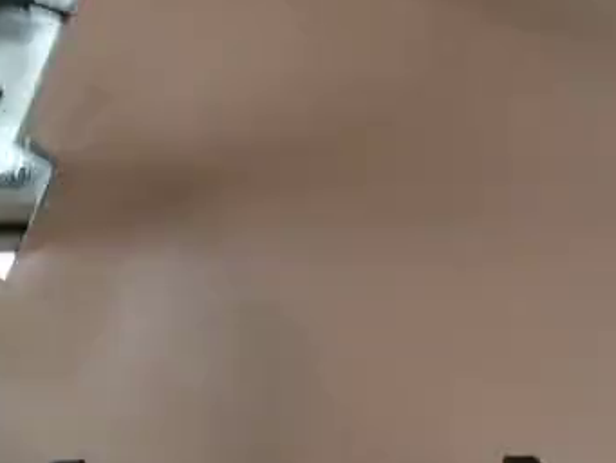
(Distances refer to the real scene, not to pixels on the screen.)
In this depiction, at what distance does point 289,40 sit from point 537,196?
0.15m

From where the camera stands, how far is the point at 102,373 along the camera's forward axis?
40.1 centimetres

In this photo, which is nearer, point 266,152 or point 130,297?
point 266,152

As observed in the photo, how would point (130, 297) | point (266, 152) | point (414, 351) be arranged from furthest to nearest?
point (130, 297) > point (266, 152) > point (414, 351)

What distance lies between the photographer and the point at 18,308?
425 millimetres

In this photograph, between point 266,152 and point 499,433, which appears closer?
point 499,433

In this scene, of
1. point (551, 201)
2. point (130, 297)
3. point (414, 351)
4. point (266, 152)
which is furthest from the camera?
point (130, 297)

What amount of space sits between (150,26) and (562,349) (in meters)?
0.27

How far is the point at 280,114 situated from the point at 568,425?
20.0cm

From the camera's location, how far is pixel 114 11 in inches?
15.69

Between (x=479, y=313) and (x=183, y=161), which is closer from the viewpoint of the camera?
(x=479, y=313)

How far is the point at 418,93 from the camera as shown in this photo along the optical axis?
0.33 meters

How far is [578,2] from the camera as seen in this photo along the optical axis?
300 mm

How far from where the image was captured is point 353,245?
0.34m

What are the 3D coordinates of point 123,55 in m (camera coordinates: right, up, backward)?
(-0.103, 0.099, -0.396)

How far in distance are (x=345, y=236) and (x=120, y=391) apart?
0.16 metres

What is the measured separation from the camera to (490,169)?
315 millimetres

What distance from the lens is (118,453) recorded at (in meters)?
0.40

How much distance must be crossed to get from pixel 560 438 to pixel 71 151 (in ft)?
0.99

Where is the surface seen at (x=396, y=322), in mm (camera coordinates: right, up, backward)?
(42, -43, -333)

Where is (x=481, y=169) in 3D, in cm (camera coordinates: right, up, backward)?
(7.9, 2.9, -31.6)

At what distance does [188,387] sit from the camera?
0.38 m

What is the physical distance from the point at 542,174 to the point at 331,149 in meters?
0.10
